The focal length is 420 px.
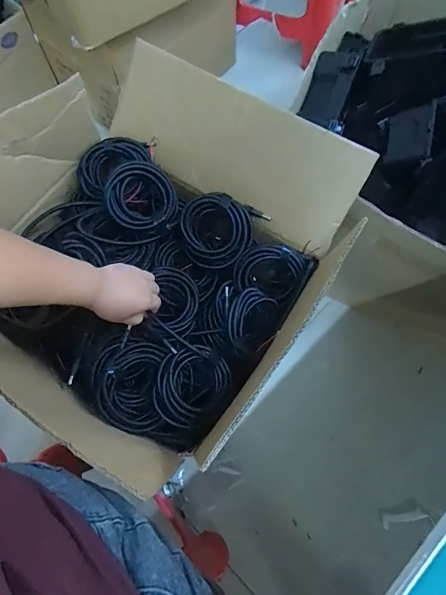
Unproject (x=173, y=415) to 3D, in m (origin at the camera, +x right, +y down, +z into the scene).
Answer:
(-0.072, 0.172, 0.617)

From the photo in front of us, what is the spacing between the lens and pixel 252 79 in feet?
4.39

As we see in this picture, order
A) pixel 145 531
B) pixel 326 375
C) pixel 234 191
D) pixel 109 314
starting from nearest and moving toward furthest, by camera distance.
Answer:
pixel 145 531 → pixel 109 314 → pixel 234 191 → pixel 326 375

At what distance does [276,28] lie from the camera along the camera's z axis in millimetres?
1226

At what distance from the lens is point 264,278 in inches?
30.62

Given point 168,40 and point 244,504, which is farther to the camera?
point 168,40

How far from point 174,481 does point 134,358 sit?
44.9cm

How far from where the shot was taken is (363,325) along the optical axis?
101.6 cm

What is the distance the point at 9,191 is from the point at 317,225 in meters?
0.50

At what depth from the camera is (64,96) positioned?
0.62 meters

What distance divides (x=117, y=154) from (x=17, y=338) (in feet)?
1.14

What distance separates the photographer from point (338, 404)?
1005mm

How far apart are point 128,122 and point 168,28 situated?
482 millimetres

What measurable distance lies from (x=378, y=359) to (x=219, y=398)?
52.8 cm

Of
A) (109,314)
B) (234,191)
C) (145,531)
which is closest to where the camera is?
(145,531)

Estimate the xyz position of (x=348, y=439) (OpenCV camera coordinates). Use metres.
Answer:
(0.289, 0.327, 0.977)

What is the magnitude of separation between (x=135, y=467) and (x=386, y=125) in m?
0.64

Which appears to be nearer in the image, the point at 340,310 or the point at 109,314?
the point at 109,314

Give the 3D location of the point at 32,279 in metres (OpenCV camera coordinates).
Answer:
(-0.181, -0.017, 0.402)

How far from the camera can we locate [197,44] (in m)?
1.19

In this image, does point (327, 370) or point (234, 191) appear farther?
point (327, 370)

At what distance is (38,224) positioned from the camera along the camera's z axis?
0.72 metres

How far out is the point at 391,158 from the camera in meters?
0.67
